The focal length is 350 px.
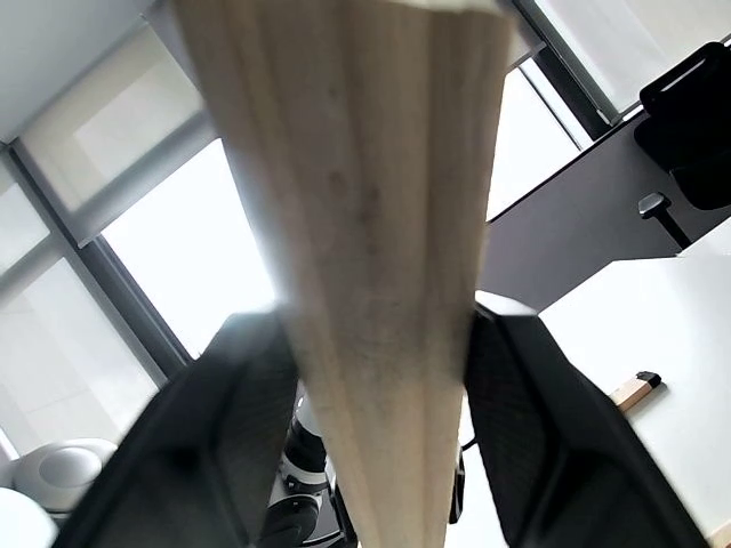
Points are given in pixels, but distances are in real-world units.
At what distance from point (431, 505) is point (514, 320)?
0.082 meters

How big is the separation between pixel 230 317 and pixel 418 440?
61mm

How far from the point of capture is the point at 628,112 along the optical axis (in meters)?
1.683

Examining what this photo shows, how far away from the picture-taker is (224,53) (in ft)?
0.162

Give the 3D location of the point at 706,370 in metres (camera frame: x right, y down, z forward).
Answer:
(0.350, 0.086, 0.360)

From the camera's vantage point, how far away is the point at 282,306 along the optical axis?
0.250 feet

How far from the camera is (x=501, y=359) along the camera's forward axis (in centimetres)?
6.9

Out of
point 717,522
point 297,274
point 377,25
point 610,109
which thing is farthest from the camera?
point 610,109

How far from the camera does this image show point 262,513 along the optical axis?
0.074m

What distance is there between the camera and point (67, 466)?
0.286m

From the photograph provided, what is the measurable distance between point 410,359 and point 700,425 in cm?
38.3

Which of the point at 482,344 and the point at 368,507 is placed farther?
the point at 368,507

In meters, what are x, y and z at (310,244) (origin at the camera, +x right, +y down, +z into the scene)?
(-0.012, -0.008, 0.065)

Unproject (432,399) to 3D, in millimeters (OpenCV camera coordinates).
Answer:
(15, 29, 90)

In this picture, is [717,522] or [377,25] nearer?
[377,25]

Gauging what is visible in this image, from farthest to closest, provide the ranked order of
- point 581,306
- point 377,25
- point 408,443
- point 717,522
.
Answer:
point 581,306 → point 717,522 → point 408,443 → point 377,25

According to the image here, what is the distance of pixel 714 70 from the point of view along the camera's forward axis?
1.334m

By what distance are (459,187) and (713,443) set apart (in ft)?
1.253

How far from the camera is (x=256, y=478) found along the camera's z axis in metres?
0.070

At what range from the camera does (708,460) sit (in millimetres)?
275

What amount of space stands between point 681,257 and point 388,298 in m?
0.755

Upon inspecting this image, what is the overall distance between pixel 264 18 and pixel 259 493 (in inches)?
3.31

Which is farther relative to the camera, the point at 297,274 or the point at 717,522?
the point at 717,522
